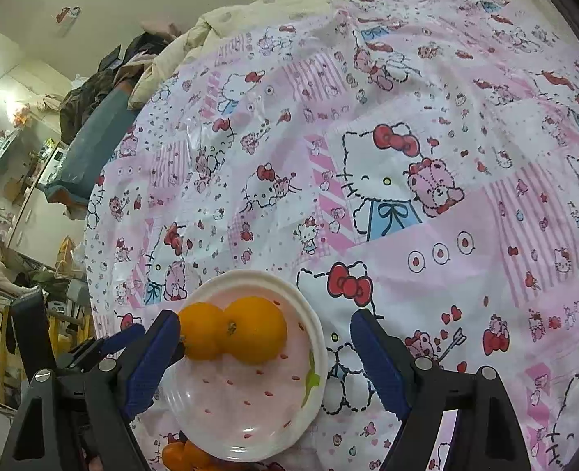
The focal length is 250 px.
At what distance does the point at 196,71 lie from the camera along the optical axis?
0.52 m

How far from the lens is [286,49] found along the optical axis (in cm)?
43.1

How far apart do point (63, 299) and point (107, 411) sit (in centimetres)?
242.1

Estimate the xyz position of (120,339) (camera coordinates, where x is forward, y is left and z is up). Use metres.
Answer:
(0.224, 0.191, -0.118)

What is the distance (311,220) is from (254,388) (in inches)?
7.09

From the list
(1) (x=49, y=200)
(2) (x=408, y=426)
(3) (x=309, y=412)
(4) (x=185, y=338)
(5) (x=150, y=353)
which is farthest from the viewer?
(1) (x=49, y=200)

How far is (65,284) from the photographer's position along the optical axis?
58.57 inches

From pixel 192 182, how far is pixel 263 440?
0.39 m

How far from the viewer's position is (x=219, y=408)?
0.22 m

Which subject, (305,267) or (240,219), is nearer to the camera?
(305,267)

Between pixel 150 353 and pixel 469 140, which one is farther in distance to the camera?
pixel 469 140

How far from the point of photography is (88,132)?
1.461 feet

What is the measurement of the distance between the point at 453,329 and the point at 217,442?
23.6 cm

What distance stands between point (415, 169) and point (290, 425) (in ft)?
0.84

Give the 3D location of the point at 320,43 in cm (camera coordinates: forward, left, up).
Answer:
(32.8, -5.9, 31.5)

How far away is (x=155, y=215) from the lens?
0.41m

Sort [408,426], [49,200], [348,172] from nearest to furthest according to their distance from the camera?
[408,426] < [348,172] < [49,200]

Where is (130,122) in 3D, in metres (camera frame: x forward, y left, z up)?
(0.594, 0.463, 0.348)

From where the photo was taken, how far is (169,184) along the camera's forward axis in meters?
0.42

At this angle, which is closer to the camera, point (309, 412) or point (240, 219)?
point (309, 412)

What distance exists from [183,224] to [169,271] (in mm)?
74

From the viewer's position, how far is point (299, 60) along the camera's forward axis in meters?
0.34

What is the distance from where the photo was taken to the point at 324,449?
6.00 inches
